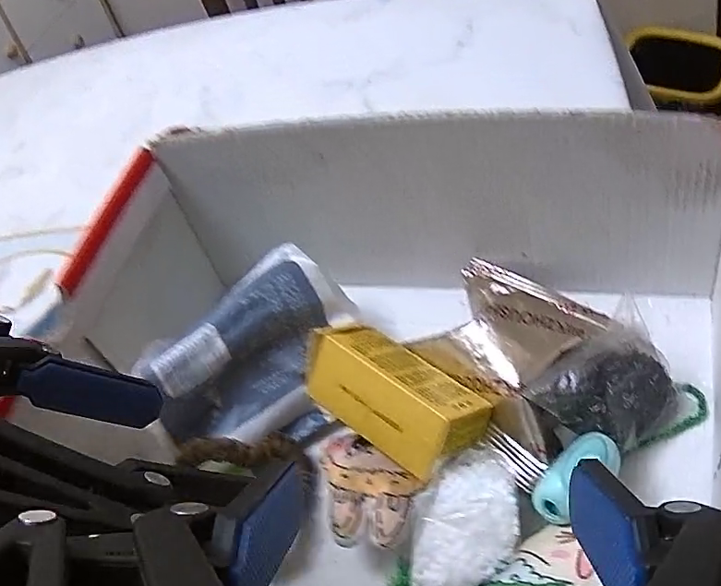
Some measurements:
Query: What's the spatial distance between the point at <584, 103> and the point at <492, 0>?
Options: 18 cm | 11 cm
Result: 18 cm
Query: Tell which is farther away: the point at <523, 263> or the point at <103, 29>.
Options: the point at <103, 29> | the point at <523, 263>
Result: the point at <103, 29>
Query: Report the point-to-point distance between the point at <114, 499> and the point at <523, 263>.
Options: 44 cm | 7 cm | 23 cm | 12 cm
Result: 23 cm
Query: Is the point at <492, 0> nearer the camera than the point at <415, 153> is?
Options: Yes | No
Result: No
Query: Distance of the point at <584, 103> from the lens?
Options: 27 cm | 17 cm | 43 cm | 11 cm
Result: 43 cm
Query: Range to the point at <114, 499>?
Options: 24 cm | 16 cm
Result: 16 cm
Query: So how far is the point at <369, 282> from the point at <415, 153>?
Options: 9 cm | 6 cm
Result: 9 cm
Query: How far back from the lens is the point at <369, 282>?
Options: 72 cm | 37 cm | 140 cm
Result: 37 cm
